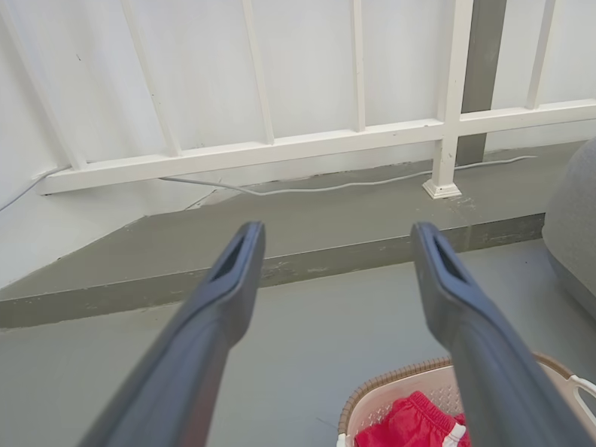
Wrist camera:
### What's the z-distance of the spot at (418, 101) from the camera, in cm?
96.5

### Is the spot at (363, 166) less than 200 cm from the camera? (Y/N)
Y

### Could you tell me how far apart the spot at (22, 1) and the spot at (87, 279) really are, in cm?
49.7

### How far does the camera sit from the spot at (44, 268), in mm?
789

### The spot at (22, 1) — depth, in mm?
601

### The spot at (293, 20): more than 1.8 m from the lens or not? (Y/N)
N

